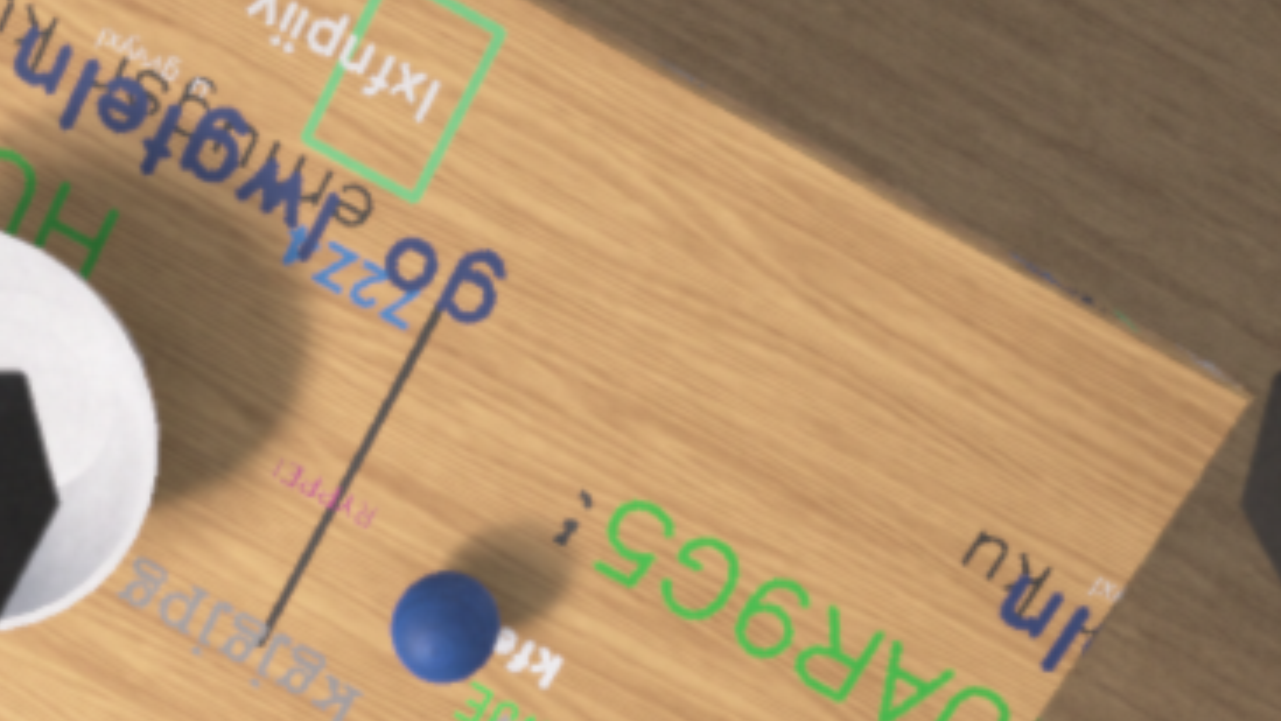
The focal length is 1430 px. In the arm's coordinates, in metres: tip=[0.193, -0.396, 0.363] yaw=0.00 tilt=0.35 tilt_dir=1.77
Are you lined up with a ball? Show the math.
Ball: pixel (446, 628)
Going straight down, the gripper lands at: (719, 103)
Error right in the picture ≈ -0.078 m
Error up in the picture ≈ -0.152 m
Picture right, in the arm's axes = (cos(yaw), sin(yaw)) = (cos(0.00), sin(0.00)) = (1.000, 0.000)
Picture up, in the arm's axes = (-sin(yaw), cos(yaw)) = (0.000, 1.000)
Move = error right × picture right + error up × picture up = -0.078 × (1.000, 0.000) + (-0.152) × (0.000, 1.000) = (-0.078, -0.152) m
Target = tip + move = (0.193, -0.396) + (-0.078, -0.152) = (0.115, -0.548) m
Length of the move = √((-0.078)² + (-0.152)²) = 0.171 m
Lined up (within 0.02 m)? 0.171 ≥ 0.02, so no
